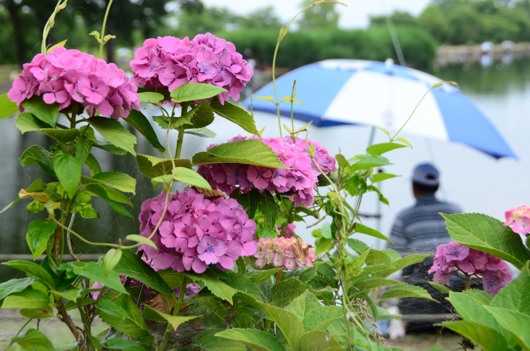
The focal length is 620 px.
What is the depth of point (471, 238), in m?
1.020
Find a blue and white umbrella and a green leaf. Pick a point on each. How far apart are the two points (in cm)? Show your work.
Blue and white umbrella: at (383, 102), depth ≈ 337.0 cm
Green leaf: at (240, 155), depth ≈ 94.0 cm
Difference across the image ≈ 77.4 cm
Depth difference = 337.0 − 94.0 = 243.0 cm
Distance = √(difference across the image² + depth difference²) = √(77.4² + 243.0²) = 255.0 cm
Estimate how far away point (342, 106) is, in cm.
345.0
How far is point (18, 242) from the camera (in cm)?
119.3
